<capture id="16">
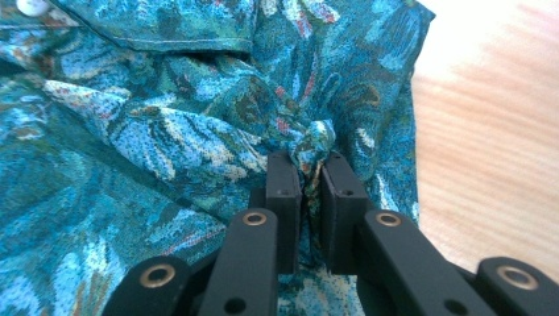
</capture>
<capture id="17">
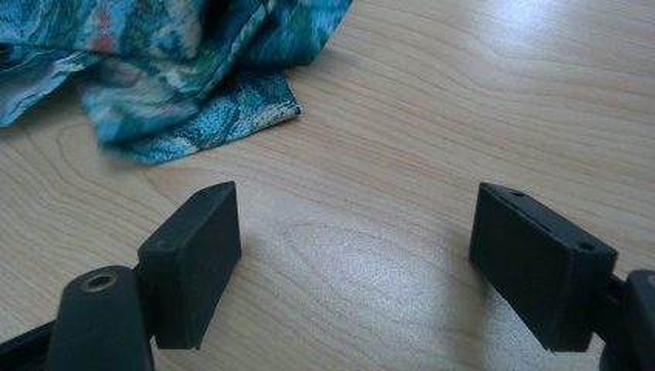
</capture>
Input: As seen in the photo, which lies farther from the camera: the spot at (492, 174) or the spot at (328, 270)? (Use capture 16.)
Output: The spot at (492, 174)
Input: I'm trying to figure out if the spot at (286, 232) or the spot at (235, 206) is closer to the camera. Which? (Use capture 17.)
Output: The spot at (235, 206)
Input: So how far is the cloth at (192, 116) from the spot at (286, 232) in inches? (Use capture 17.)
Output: 2.4 inches
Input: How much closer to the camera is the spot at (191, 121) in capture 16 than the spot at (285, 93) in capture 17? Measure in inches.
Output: 1.5 inches
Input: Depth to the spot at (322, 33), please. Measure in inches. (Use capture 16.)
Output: 5.2 inches
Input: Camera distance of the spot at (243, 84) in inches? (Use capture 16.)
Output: 4.3 inches
